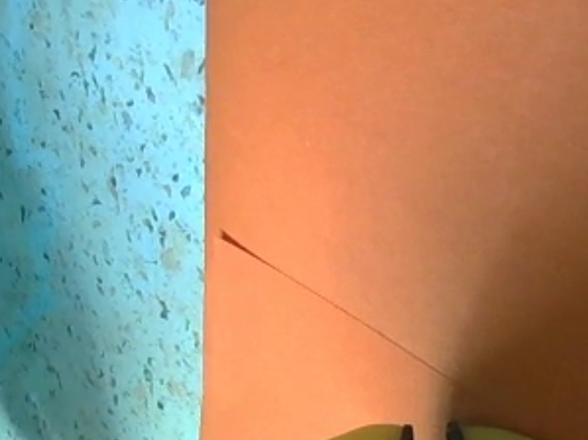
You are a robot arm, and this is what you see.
Question: what depth is the paper near (577, 54) at
A. 4.8 centimetres
B. 3.4 centimetres
C. 6.9 centimetres
Answer: C.

Question: Need to know if the surface at (506, 378) is further from the camera than the surface at (61, 128).
A. Yes
B. No
Answer: B.

Question: Which of the surface at (156, 427) and the surface at (254, 364) is at the greater distance from the camera?
A. the surface at (156, 427)
B. the surface at (254, 364)
Answer: A.

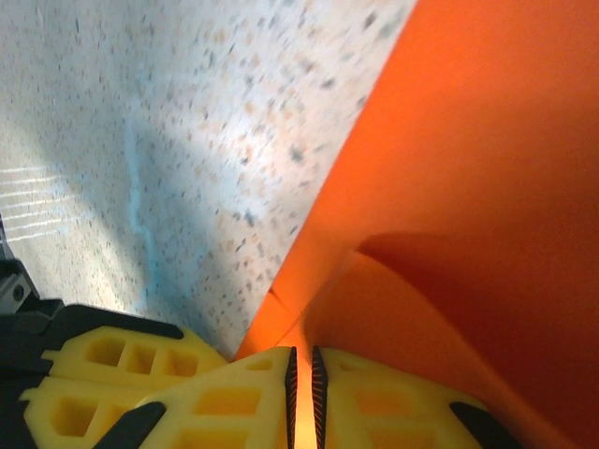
Question: what depth is the surface at (197, 171) at
A. 5.4 centimetres
B. 1.2 centimetres
C. 11.8 centimetres
D. 2.5 centimetres
Answer: C.

Question: Need to know if the surface at (19, 367) is further from the camera than the paper near (468, 187).
A. Yes
B. No
Answer: A.

Question: Which of the surface at (468, 362) and the surface at (255, 16) is at the greater distance from the camera?
A. the surface at (468, 362)
B. the surface at (255, 16)
Answer: B.

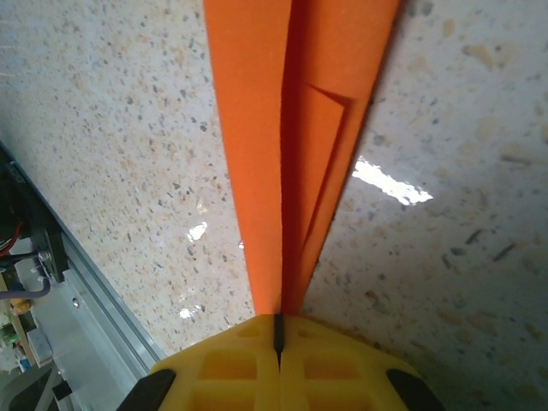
Question: what depth is the orange paper near (282, 128) at
A. 4.0 centimetres
B. 7.2 centimetres
Answer: B.

Question: Need to know if the surface at (130, 101) is further from the camera than the surface at (362, 240).
A. No
B. Yes
Answer: B.

Question: Which of the surface at (230, 104) and the surface at (33, 83) is at the greater distance from the camera?
A. the surface at (230, 104)
B. the surface at (33, 83)
Answer: B.

